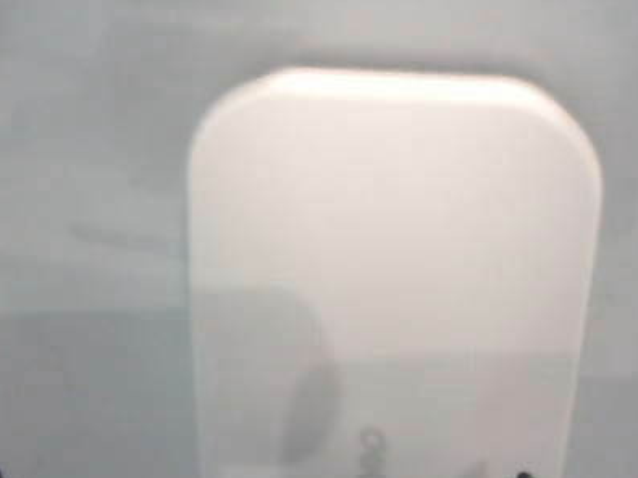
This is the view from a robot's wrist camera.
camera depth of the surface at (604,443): 18 centimeters
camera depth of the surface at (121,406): 18 centimeters
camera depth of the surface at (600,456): 18 centimeters
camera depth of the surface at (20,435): 19 centimeters
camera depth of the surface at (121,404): 18 centimeters
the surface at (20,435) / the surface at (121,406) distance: 3 centimeters
